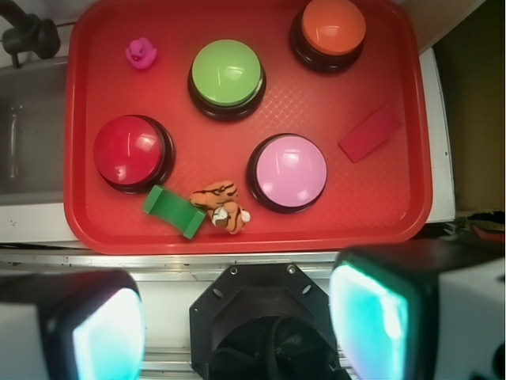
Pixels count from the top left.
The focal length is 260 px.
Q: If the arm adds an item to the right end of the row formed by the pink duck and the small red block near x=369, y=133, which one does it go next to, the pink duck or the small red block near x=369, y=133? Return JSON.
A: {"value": "the small red block"}
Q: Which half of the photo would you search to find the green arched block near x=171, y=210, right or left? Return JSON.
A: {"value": "left"}
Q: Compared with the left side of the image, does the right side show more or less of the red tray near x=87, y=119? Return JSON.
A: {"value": "less"}
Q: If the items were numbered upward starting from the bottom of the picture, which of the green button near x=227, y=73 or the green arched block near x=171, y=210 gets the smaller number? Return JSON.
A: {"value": "the green arched block"}
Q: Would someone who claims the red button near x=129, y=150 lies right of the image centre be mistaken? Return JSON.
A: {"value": "yes"}
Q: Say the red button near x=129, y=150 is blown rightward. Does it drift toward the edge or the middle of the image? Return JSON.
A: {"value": "the middle"}
